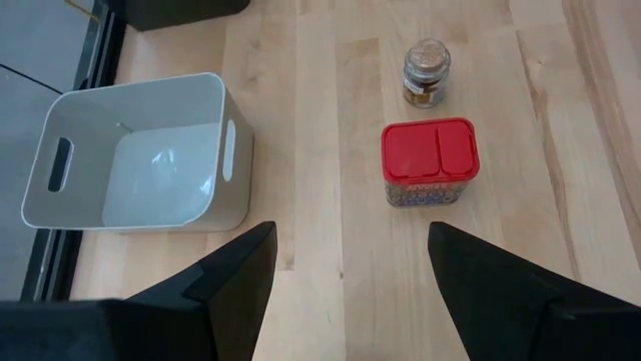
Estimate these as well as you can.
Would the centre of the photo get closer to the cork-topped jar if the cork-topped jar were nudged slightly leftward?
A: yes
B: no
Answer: A
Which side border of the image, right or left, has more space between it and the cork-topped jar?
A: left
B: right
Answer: A
